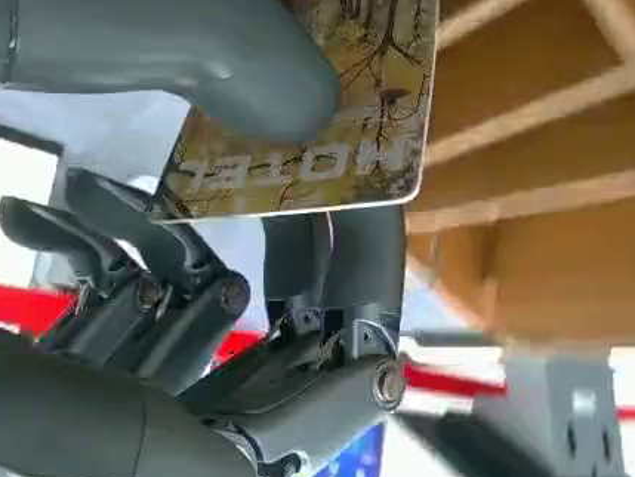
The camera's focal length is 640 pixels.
For this image, determine the depth of point (549, 79).
a) 6.2 cm
b) 11.9 cm
b)
What's the distance from my viewpoint to point (469, 268)?
a) 37.3 cm
b) 22.5 cm
c) 102.0 cm
d) 61.7 cm
b)
What distance separates point (589, 221) from the camera?
a) 19.5 cm
b) 10.2 cm
a)
distance from camera to point (461, 243)?
a) 33.5 cm
b) 49.0 cm
c) 22.8 cm
c)
Is point (443, 262) less than 10 cm out from the lens?
a) Yes
b) No
b)
